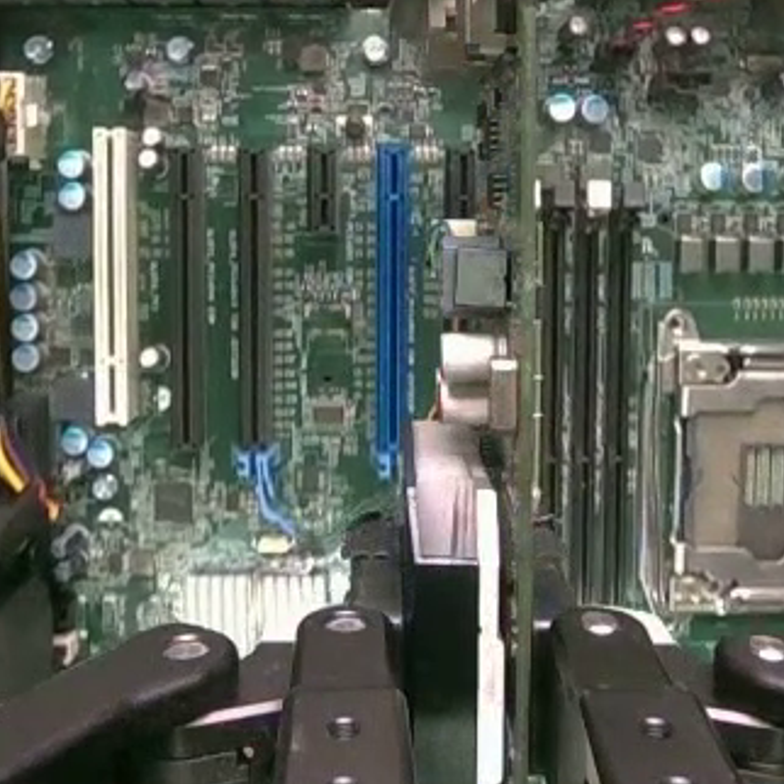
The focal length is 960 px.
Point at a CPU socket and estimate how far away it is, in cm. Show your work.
Position in the image: (770, 441)
Endpoints: (766, 344), (766, 612)
Size in the image = 612 - 344 = 268 px
Real size ≈ 8.4 cm
Depth = focal length * real size / size in the image = 960 * 8.4 / 268 = 30.1 cm
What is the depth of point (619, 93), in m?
0.291
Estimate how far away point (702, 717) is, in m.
0.089
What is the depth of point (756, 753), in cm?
9.9
